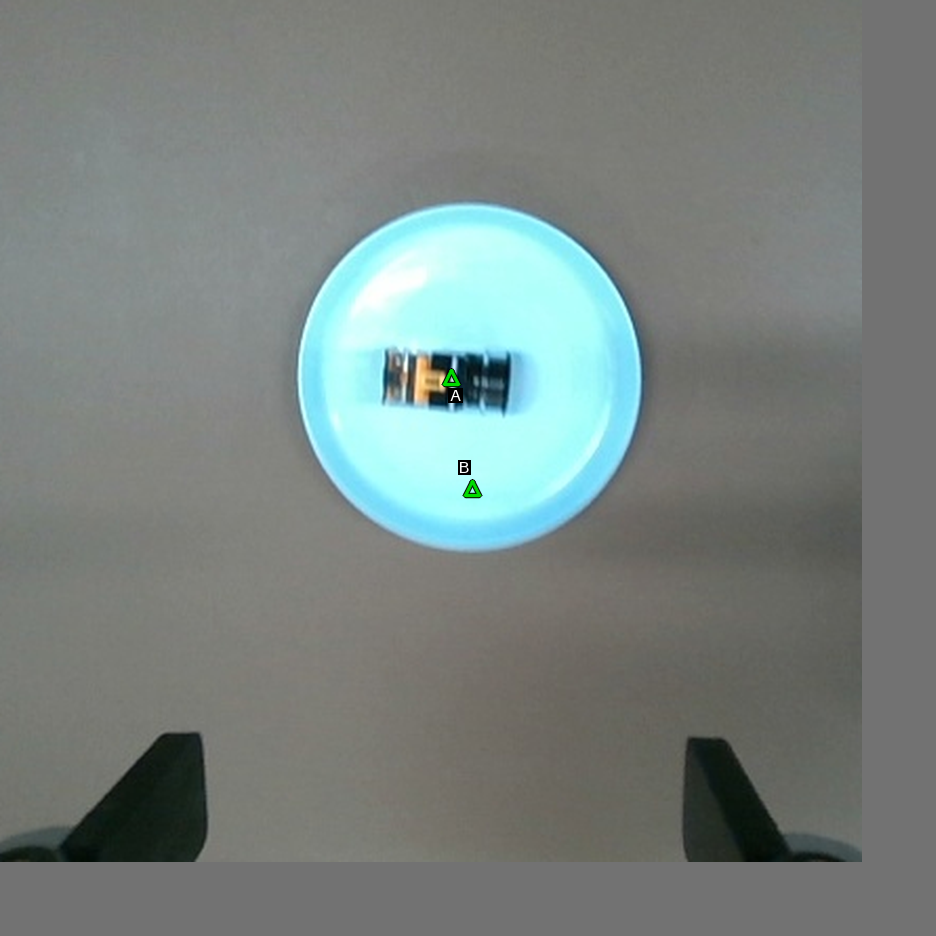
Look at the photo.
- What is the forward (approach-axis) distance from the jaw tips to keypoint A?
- roughly 26.8 cm
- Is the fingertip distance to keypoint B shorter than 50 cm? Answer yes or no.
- yes
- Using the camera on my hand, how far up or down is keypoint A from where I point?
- up by 8.9 cm
